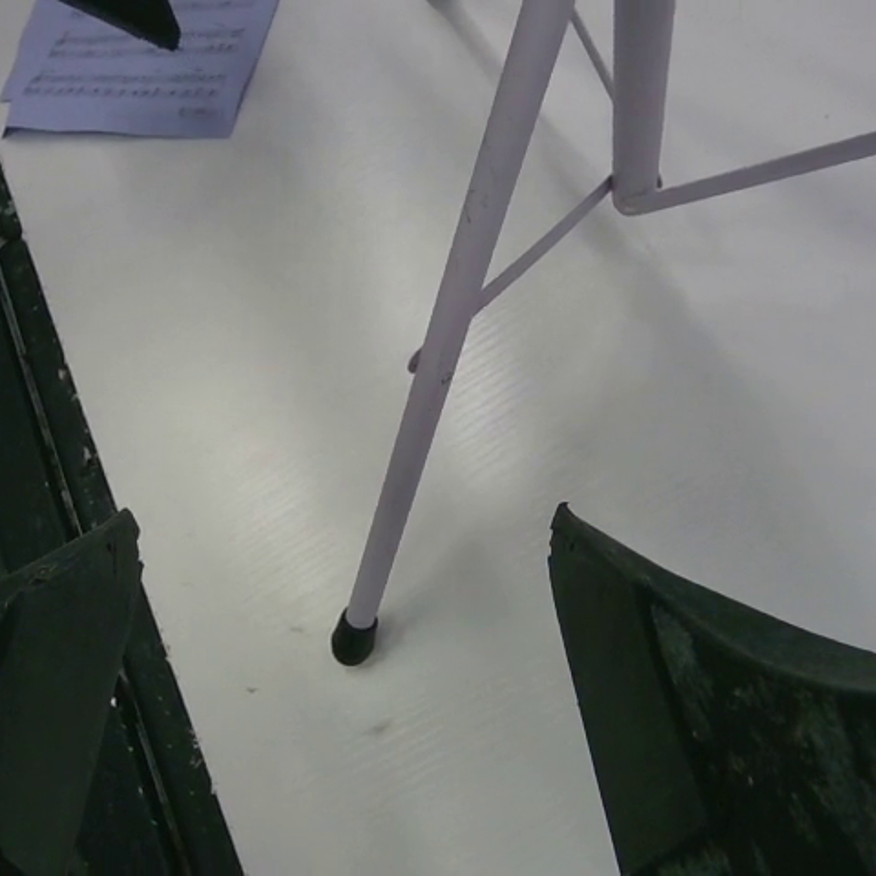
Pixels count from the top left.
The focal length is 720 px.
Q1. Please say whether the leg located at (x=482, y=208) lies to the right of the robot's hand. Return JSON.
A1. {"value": true}

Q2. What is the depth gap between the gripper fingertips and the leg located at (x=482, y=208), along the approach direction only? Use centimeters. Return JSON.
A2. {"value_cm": 10.8}

